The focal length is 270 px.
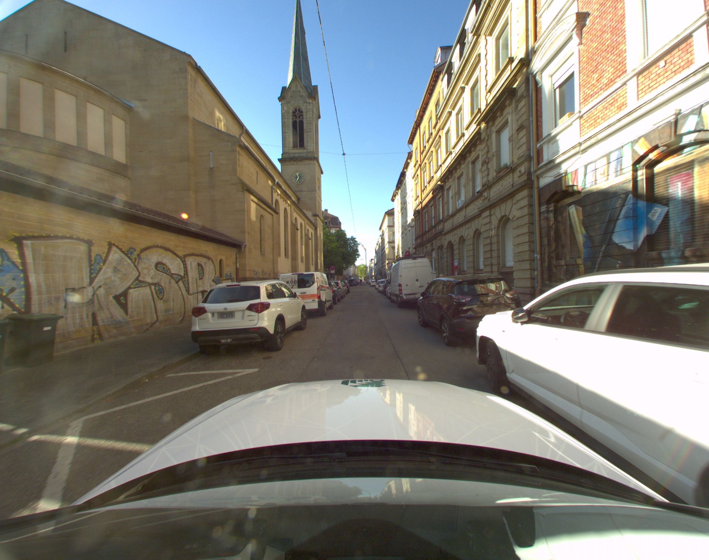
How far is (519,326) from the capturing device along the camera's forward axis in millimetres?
2941

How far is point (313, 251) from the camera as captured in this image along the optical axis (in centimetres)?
3619

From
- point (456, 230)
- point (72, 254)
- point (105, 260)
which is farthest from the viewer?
point (456, 230)

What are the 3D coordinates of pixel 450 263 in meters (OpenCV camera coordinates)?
(6.31, -1.04, 18.45)

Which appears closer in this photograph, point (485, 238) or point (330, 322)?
point (330, 322)

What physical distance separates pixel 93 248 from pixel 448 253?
57.3 feet

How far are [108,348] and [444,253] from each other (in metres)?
17.8

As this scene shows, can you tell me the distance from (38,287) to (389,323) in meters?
8.53

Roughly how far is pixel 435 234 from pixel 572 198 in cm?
1244

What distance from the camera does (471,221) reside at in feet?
46.0

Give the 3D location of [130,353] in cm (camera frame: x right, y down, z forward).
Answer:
(-490, 158, 568)

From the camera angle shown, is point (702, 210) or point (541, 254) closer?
point (702, 210)

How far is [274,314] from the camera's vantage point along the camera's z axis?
5.79 metres

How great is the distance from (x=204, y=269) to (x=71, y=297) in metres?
5.03

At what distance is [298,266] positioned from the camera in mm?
25344

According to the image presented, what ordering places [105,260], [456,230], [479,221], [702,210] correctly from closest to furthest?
[702,210], [105,260], [479,221], [456,230]

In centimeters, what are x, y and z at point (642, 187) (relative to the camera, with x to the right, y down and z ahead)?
(604, -192, 567)

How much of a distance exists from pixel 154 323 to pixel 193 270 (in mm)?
2668

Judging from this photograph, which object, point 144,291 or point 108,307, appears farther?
point 144,291

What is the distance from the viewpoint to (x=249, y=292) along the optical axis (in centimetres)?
548

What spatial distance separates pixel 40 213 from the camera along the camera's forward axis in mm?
5380

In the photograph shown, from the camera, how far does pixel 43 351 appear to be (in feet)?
16.3

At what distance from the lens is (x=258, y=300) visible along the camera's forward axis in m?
5.55
